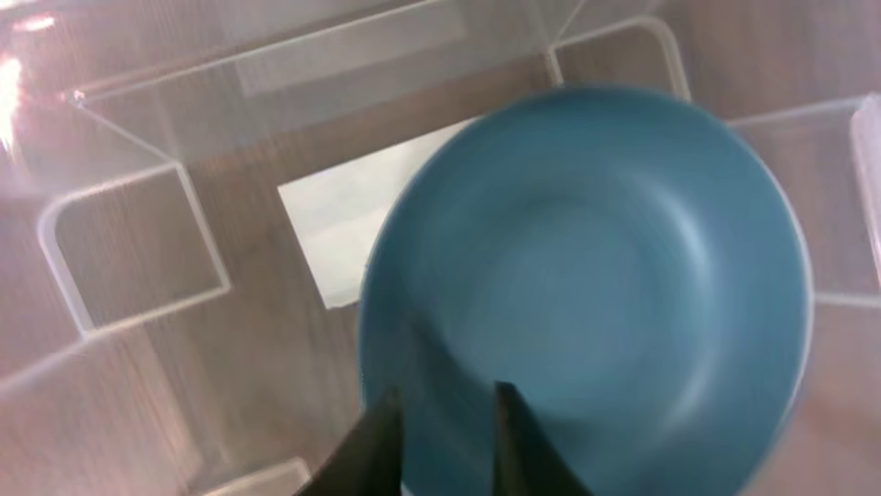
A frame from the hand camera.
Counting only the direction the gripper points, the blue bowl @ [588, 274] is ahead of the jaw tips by 140 millimetres.
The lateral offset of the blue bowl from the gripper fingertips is 81 millimetres to the right.
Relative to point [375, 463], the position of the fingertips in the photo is higher.
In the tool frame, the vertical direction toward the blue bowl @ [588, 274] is down.
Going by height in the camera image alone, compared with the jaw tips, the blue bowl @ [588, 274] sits higher.
